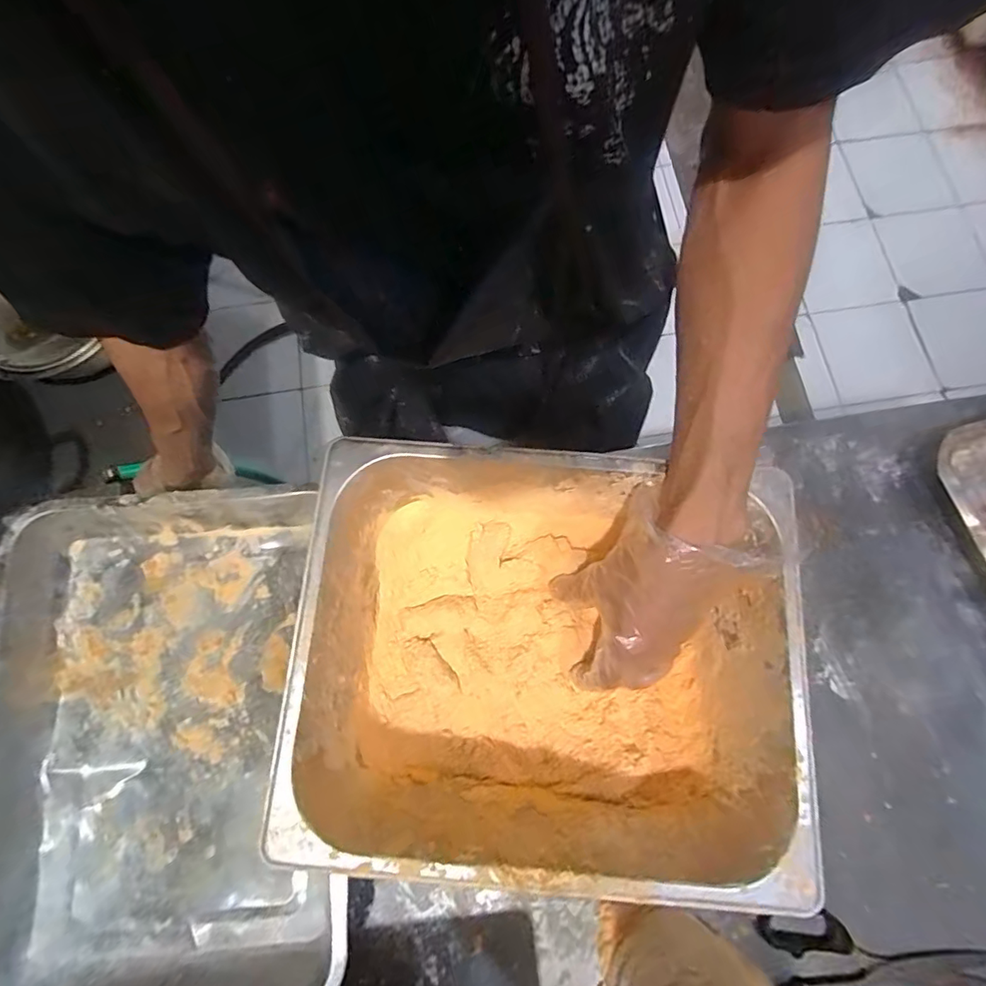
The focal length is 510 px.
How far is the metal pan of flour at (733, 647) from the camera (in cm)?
38.4
